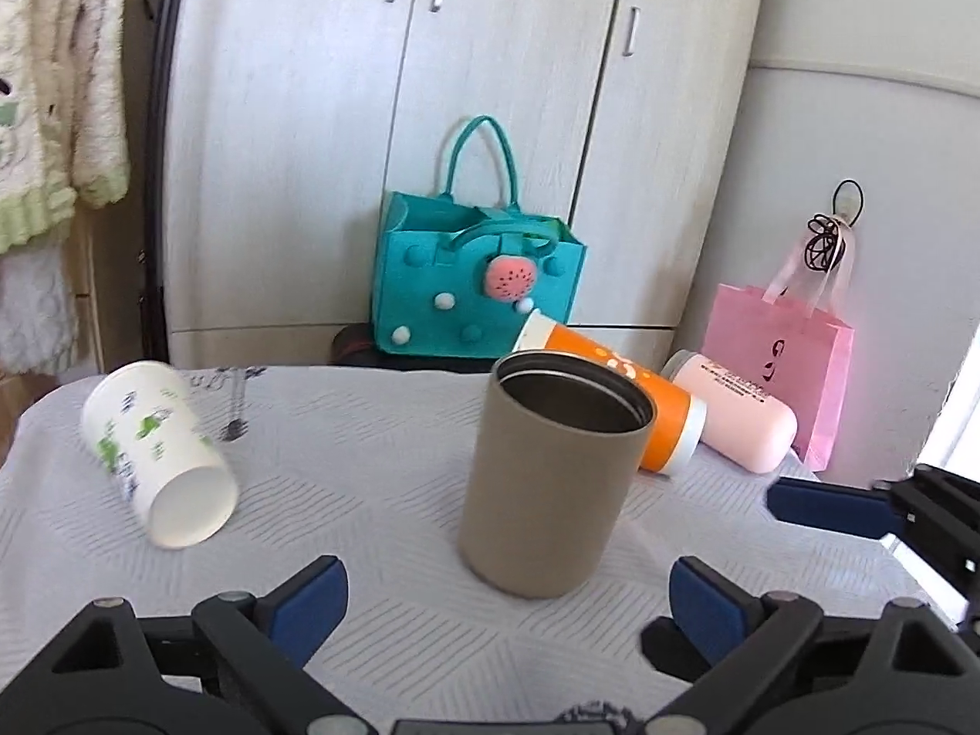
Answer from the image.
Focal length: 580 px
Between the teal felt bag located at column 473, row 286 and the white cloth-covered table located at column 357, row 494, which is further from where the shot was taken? the teal felt bag
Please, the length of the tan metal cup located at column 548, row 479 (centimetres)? 11.8 cm
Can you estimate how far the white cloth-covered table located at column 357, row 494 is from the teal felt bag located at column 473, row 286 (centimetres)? 52.9 cm
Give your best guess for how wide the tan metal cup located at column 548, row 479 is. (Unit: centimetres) 7.2 cm
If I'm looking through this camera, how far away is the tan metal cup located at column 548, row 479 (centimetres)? 23.6 cm
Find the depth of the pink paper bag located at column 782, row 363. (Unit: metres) 0.915 m
